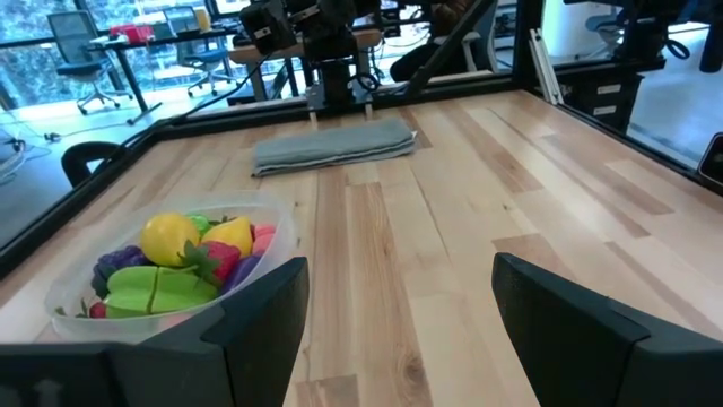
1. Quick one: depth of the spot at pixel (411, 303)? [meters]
0.28
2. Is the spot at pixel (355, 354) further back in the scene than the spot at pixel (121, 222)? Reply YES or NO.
NO
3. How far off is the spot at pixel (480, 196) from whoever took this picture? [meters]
0.40
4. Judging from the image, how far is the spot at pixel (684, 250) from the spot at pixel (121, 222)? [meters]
0.58
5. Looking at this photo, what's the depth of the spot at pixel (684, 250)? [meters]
0.30
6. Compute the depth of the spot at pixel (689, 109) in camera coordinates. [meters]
2.67
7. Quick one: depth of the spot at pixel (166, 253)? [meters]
0.28
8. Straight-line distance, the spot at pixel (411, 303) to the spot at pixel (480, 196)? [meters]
0.17
